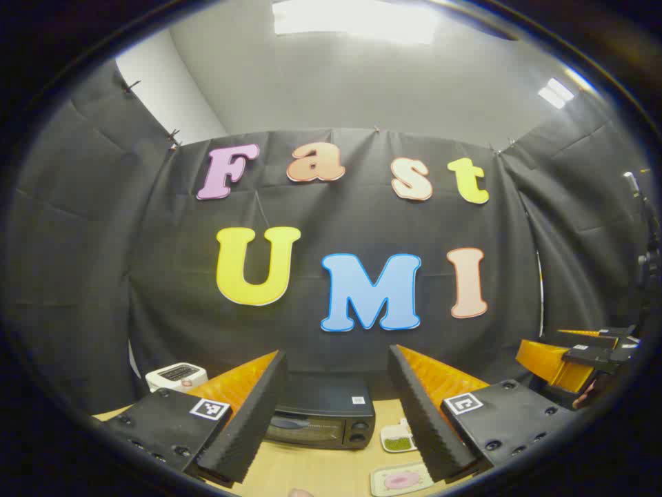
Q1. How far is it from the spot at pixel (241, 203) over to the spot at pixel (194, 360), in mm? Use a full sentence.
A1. The estimated distance from the spot at pixel (194, 360) to the spot at pixel (241, 203) is 824 millimetres.

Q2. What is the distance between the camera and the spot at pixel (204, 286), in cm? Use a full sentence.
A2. The estimated depth of the spot at pixel (204, 286) from the camera is 77.4 centimetres.

